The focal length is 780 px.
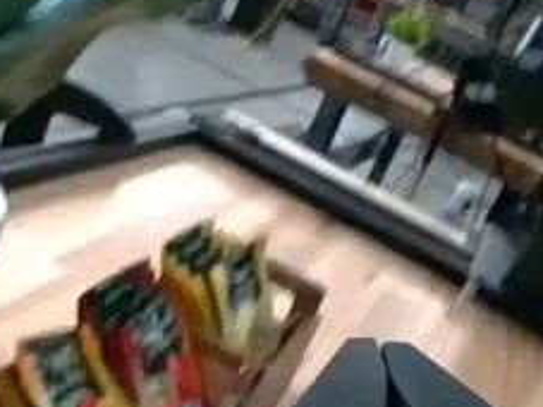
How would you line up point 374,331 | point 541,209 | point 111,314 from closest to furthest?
point 111,314 → point 374,331 → point 541,209

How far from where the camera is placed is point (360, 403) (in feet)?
0.269

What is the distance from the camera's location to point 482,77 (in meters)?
0.602

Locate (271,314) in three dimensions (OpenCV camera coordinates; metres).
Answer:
(0.000, 0.058, 0.400)

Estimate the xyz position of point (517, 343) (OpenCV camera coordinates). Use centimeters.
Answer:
(21.0, 11.9, 64.1)

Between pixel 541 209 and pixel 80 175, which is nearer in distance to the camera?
pixel 80 175

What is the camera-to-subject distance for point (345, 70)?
1.775 meters

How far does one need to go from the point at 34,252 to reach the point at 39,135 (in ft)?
0.687

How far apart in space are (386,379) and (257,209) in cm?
59.4

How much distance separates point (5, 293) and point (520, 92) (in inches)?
13.86

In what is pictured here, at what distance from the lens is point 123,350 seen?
29.3 cm

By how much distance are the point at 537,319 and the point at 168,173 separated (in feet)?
1.175

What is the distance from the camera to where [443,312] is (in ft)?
2.089

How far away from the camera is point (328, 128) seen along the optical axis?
1.838m

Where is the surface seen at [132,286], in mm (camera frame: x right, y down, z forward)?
(-58, 35, 327)

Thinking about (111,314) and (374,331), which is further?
(374,331)

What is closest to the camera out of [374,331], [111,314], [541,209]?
[111,314]

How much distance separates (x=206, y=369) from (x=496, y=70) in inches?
12.56

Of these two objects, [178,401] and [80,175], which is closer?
[178,401]

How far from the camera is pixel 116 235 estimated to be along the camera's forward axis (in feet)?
1.740

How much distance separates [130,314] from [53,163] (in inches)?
11.49

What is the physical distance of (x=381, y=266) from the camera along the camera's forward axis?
68.0 centimetres

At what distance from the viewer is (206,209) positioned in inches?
24.95
